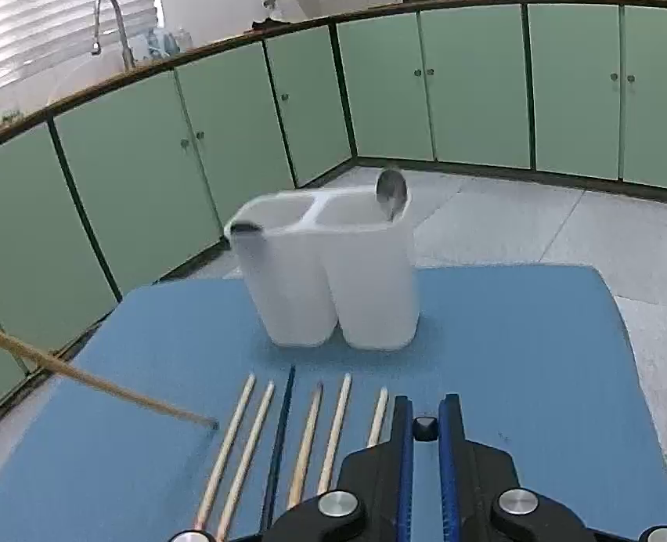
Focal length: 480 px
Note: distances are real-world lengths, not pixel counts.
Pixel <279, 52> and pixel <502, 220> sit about 1.16 m from each other.
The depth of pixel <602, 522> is 0.22 m.
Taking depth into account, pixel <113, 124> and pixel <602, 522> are 1.64 m apart.
